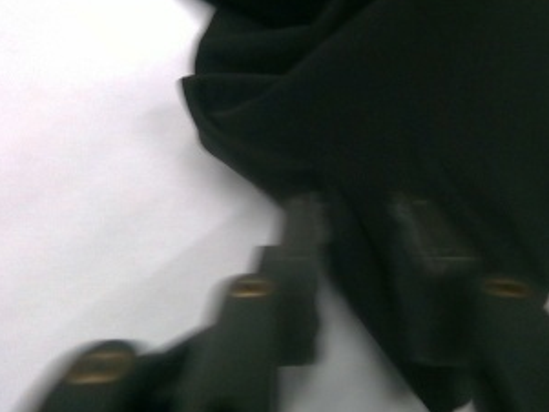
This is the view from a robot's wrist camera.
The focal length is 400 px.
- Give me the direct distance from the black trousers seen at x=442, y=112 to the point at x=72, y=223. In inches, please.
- Somewhere around 4.5 inches.
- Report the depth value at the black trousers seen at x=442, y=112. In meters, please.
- I'd say 0.123 meters.
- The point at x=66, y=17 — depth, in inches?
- Roughly 5.5 inches.
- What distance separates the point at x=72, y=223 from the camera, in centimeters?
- It's about 11.4 centimeters away.
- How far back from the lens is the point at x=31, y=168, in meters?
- 0.119 meters.
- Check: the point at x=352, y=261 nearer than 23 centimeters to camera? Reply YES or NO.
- YES
